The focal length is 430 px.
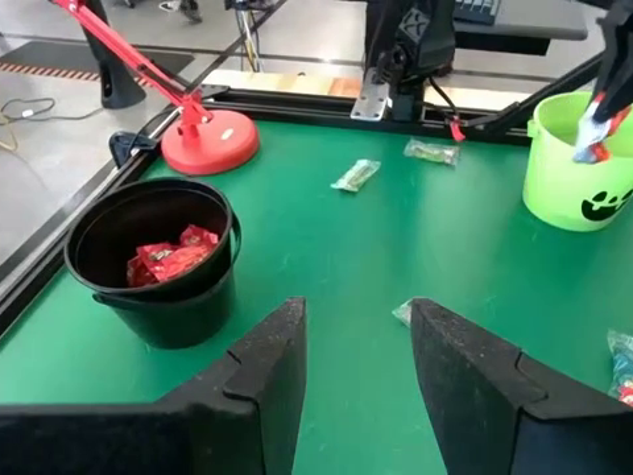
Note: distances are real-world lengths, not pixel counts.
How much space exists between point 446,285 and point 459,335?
402mm

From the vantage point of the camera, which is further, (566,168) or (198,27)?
(198,27)

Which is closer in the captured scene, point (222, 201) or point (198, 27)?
point (222, 201)

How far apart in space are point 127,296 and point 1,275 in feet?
5.732

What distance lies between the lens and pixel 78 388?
0.400m

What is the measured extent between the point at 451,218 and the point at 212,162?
34.0cm

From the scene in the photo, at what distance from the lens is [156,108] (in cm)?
260.8

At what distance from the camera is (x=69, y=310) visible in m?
0.466

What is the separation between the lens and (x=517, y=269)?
1.561 feet

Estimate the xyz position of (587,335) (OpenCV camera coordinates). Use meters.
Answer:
(0.267, 0.097, 0.413)

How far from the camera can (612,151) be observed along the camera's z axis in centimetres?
53.9

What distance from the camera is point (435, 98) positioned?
29.03 inches

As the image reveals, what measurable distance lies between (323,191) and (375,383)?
0.929ft

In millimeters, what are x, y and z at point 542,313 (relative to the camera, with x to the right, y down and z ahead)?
(233, 78, 434)

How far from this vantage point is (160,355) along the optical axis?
42.1cm

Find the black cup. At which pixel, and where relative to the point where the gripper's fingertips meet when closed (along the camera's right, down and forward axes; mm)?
[154, 259], offset (-171, 1, 313)

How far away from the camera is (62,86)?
2.890 metres

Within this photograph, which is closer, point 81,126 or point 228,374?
point 228,374
